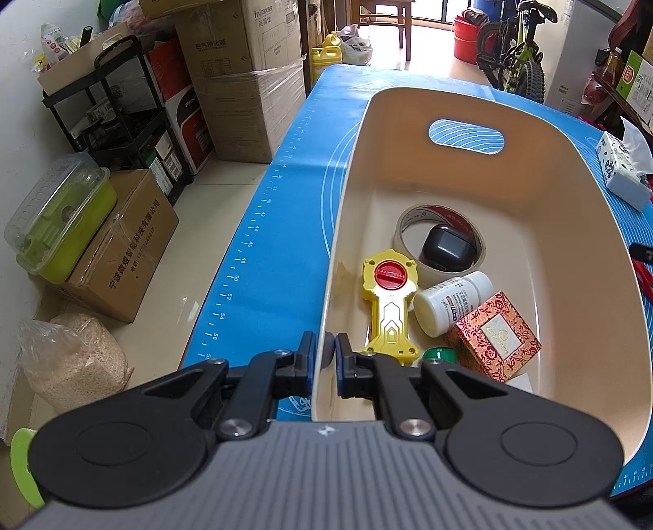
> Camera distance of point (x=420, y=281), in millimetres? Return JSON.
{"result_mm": 245}
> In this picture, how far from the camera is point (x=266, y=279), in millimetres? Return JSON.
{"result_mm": 268}
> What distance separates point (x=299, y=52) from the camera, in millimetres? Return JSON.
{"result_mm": 953}
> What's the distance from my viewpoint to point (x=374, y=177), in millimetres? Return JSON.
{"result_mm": 289}
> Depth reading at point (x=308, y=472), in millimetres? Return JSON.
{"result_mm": 46}
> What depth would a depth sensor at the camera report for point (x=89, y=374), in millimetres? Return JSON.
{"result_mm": 518}
